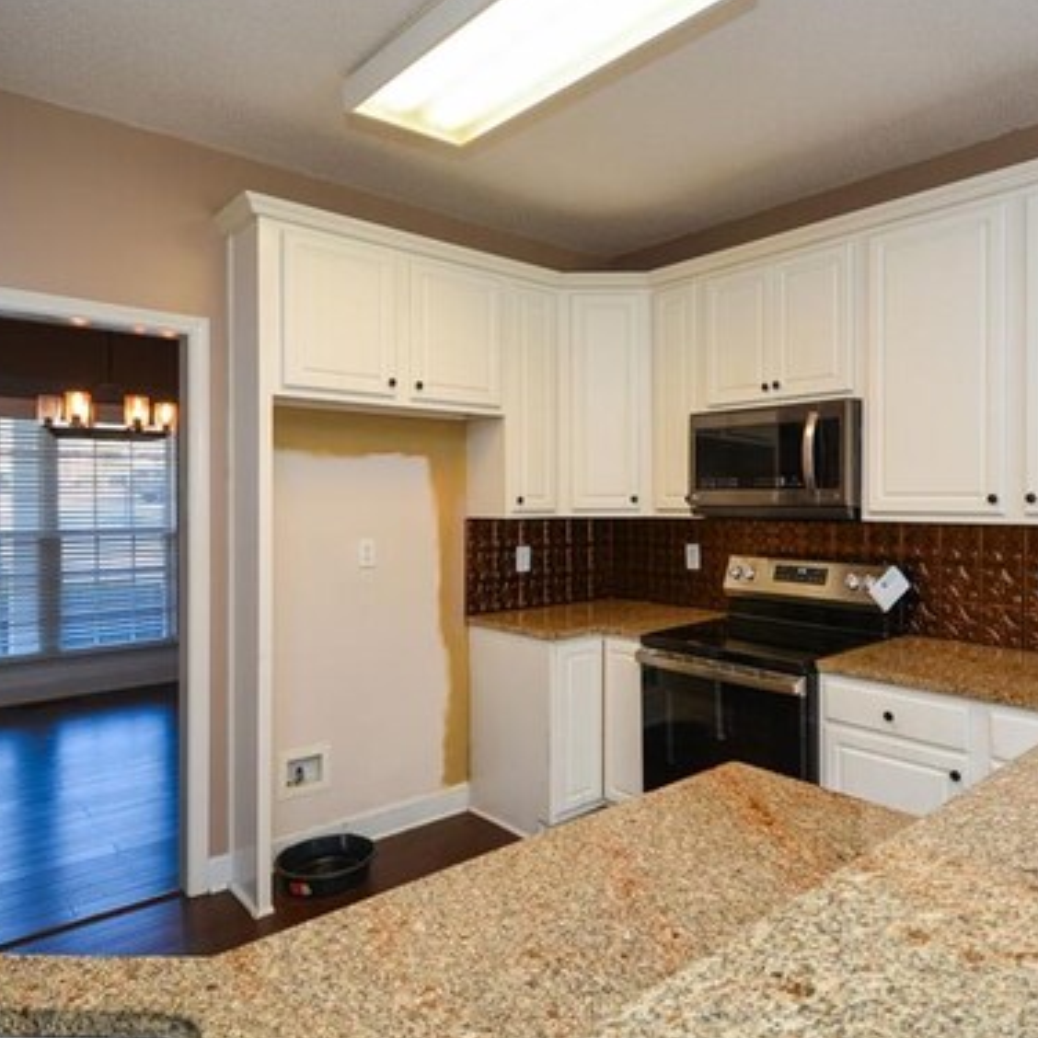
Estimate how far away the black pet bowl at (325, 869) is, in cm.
302.9
